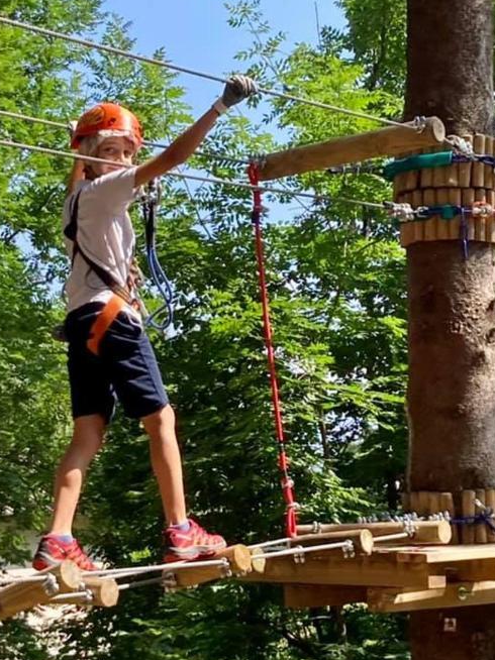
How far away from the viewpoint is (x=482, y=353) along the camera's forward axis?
3.58 m

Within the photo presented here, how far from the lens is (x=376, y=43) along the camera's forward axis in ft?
26.8

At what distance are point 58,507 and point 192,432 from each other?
3.10 meters

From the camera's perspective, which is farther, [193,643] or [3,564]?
[3,564]

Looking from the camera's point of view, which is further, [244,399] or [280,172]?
[244,399]

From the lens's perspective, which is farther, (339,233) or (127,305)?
(339,233)

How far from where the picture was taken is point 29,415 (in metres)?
6.74

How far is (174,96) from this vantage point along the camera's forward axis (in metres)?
6.35

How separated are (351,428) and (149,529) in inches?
54.0

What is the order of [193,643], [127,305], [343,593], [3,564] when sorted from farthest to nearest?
[3,564] > [193,643] > [343,593] > [127,305]

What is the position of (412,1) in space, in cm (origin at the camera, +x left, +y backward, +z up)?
(-59, -381, 117)

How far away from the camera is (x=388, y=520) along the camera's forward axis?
3.41m

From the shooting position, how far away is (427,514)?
11.5ft

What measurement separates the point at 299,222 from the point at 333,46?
2639 mm

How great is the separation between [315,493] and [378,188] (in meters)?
1.80

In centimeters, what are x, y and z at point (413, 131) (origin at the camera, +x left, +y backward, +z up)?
(-52, -332, 62)

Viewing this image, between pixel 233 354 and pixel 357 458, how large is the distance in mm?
1164

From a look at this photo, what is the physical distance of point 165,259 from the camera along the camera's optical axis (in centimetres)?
583

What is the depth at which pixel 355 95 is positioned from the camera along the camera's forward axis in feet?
19.3

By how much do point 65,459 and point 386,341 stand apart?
3840 millimetres

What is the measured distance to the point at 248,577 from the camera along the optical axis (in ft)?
11.3

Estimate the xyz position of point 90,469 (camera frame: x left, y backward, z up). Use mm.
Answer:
(920, -6286, -820)

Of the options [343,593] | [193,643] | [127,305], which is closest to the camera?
[127,305]
